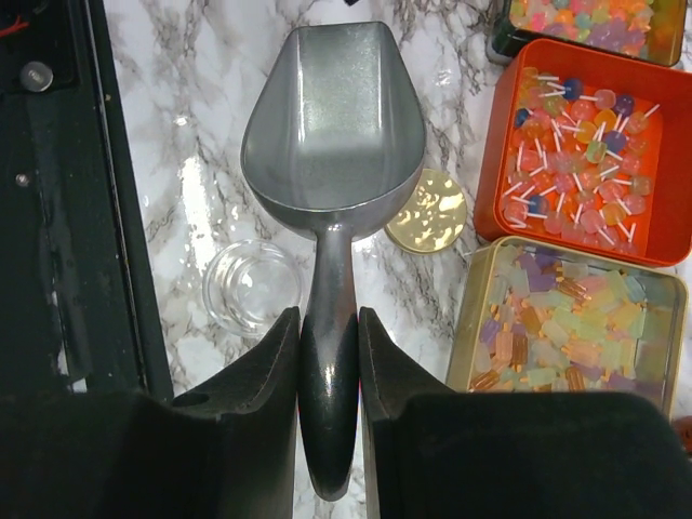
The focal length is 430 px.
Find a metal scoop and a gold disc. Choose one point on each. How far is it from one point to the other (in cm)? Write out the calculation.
Metal scoop: at (335, 140), depth ≈ 22.2 cm
Gold disc: at (428, 224), depth ≈ 41.2 cm
Offset across the image ≈ 8.8 cm
Depth offset = 41.2 - 22.2 = 19.0 cm
Distance = √(offset across the image² + depth offset²) = √(8.8² + 19.0²) = 20.9 cm
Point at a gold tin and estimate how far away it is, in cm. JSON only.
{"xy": [666, 291], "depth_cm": 39.3}
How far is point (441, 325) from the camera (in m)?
0.415
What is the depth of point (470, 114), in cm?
43.5
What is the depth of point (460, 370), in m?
0.383
